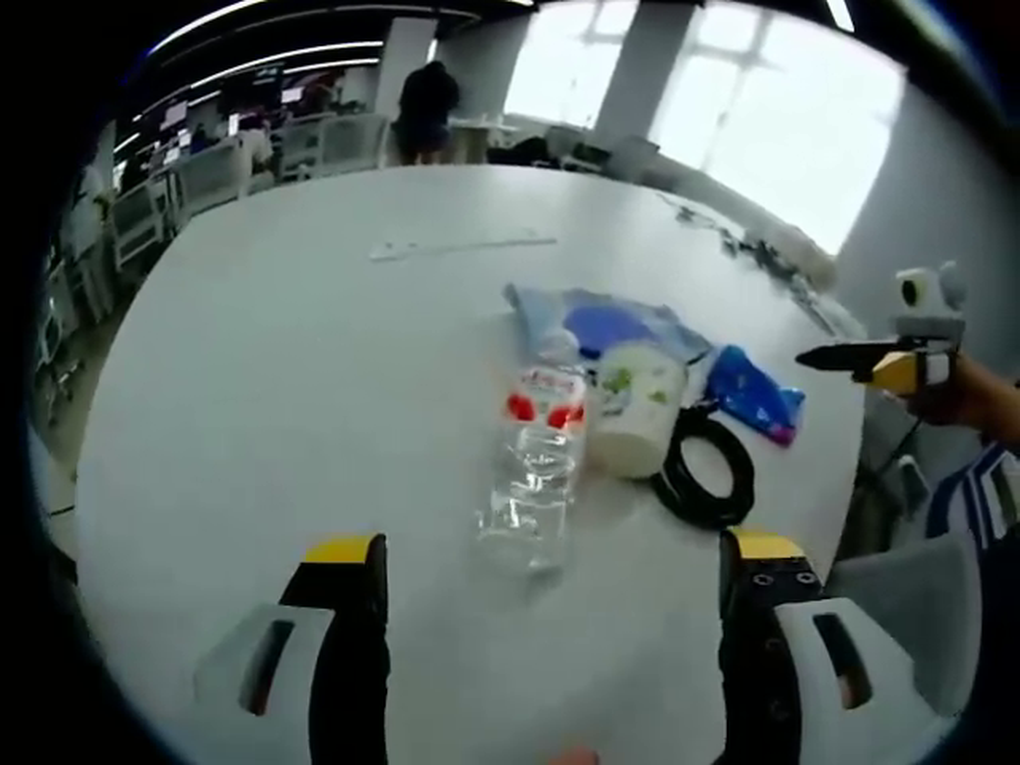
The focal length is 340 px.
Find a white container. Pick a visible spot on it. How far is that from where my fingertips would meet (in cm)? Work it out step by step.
Where the fingertips would meet: pixel (536, 523), depth ~ 12.4 cm
White container: pixel (643, 381), depth ~ 21.9 cm
Forward = object depth - fingertip depth = 21.9 - 12.4 = 9.5 cm
Right of the fingertips ~ 6.9 cm
Down from the fingertips ~ -5.8 cm
Total distance = sqrt(forward**2 + right**2 + down**2) = sqrt(9.5**2 + 6.9**2 + (-5.8)**2) = 13.1 cm
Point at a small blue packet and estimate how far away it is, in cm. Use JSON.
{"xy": [745, 391], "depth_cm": 33.3}
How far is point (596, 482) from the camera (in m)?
0.23
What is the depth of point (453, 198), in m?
0.57
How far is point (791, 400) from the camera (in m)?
0.32
